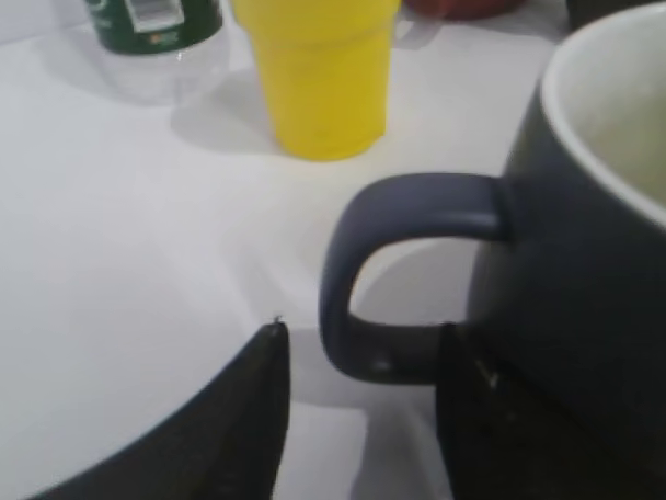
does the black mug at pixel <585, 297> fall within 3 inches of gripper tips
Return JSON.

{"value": true}

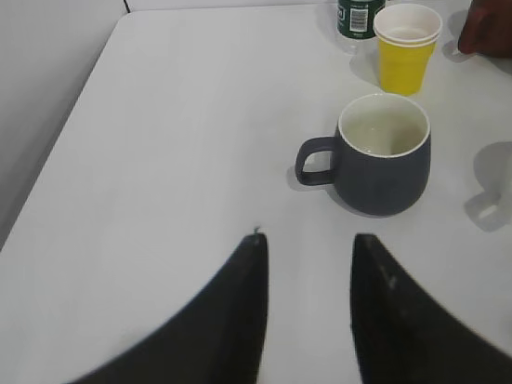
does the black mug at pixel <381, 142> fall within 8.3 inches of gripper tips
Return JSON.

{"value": false}

